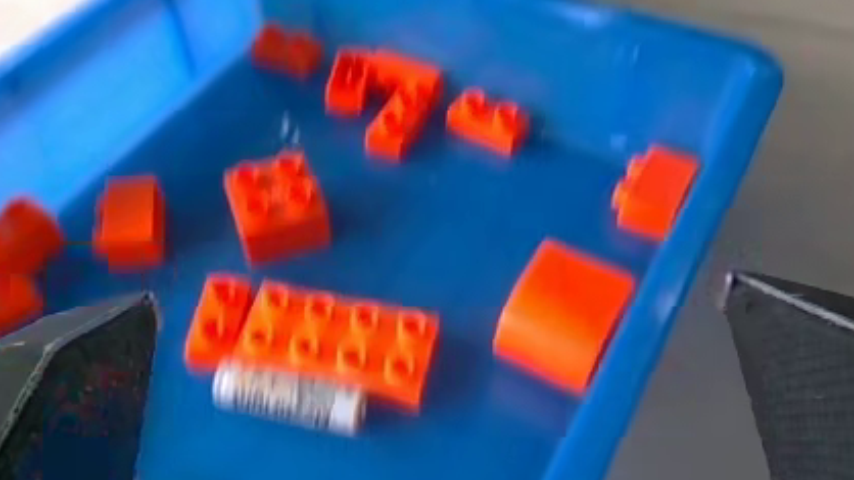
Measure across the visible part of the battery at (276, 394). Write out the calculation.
Physical span ≈ 4.3 cm
Edge pixels: (213, 380), (362, 414)
Span in the image = √((362 - 213)² + (414 - 380)²) = 153 px
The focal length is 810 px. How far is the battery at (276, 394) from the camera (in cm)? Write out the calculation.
Depth = focal length · physical span / span in the image = 810 · 4.3 / 153 = 22.8 cm
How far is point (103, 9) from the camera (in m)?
0.268
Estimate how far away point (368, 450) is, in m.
0.222
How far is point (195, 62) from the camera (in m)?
0.315
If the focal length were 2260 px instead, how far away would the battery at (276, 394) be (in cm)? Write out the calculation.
Depth = focal length · physical span / span in the image = 2260 · 4.3 / 153 = 63.5 cm
